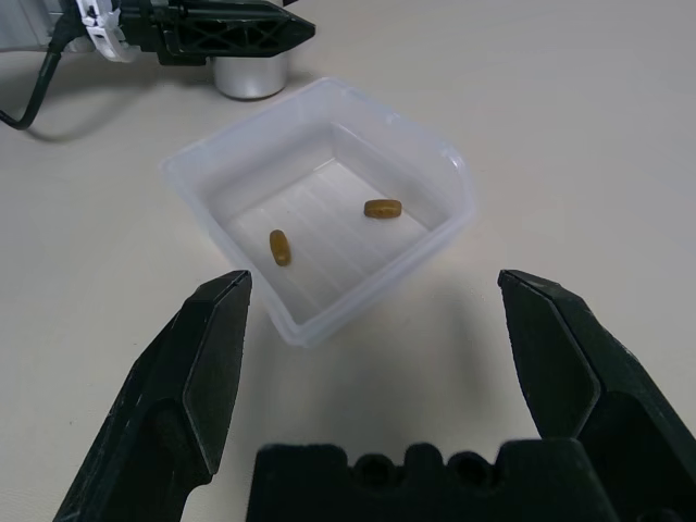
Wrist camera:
### Kindly provide the distance between the surface at (312, 181) and the surface at (649, 109). (in mm) Format: JSON
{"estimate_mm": 199}

### Find the real distance, not the image one, between the surface at (311, 390) and the surface at (489, 327). (in mm) Format: JSON
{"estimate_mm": 74}

### How much distance separates the camera from the surface at (221, 484), in mm? Format: JSON
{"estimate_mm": 147}

### Is the surface at (311, 390) less than 100mm out from the lens? Format: JSON
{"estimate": false}

### Depth of the surface at (312, 181) from the viewer, in mm? Format: JSON
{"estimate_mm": 240}

